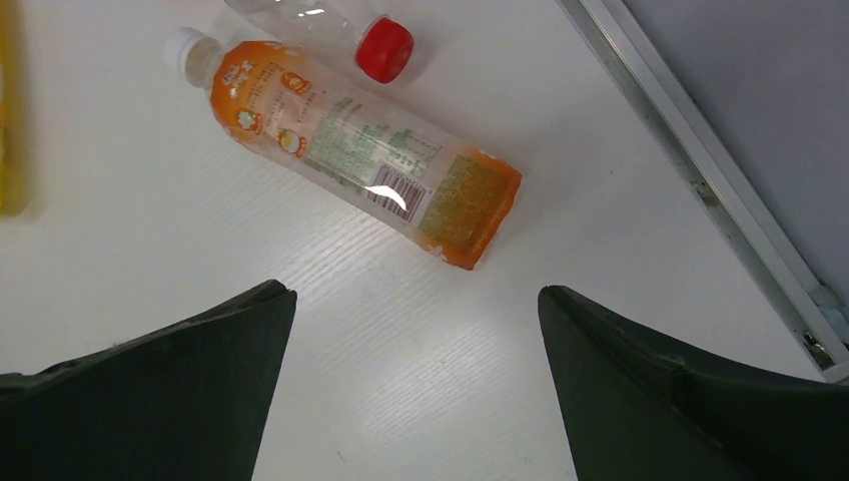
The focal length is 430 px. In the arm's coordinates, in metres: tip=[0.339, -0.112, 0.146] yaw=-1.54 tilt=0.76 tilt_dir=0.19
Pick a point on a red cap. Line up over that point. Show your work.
Red cap: pixel (385, 48)
Where the gripper would land: (439, 253)
Gap right in the picture: about -0.032 m
Gap up in the picture: about 0.110 m
Picture right, in the arm's axes = (cos(yaw), sin(yaw)) = (cos(-1.54), sin(-1.54)) = (0.031, -1.000)
Picture up, in the arm's axes = (-sin(yaw), cos(yaw)) = (1.000, 0.031)
Move = gap right * picture right + gap up * picture up = -0.032 * (0.031, -1.000) + 0.110 * (1.000, 0.031) = (0.109, 0.035) m
Target = tip + move = (0.339, -0.112) + (0.109, 0.035) = (0.448, -0.077) m
Distance to move = sqrt(0.109^2 + 0.035^2) = 0.114 m
Already lined up (within 0.02 m)? 0.114 >= 0.02, so no
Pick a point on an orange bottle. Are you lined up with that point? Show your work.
Orange bottle: pixel (361, 150)
Where the gripper would land: (439, 253)
Gap right in the picture: about -0.040 m
Gap up in the picture: about 0.054 m
Picture right, in the arm's axes = (cos(yaw), sin(yaw)) = (cos(-1.54), sin(-1.54)) = (0.031, -1.000)
Picture up, in the arm's axes = (-sin(yaw), cos(yaw)) = (1.000, 0.031)
Move = gap right * picture right + gap up * picture up = -0.040 * (0.031, -1.000) + 0.054 * (1.000, 0.031) = (0.053, 0.042) m
Target = tip + move = (0.339, -0.112) + (0.053, 0.042) = (0.392, -0.070) m
Distance to move = sqrt(0.053^2 + 0.042^2) = 0.068 m
Lined up (within 0.02 m)? 0.068 >= 0.02, so no
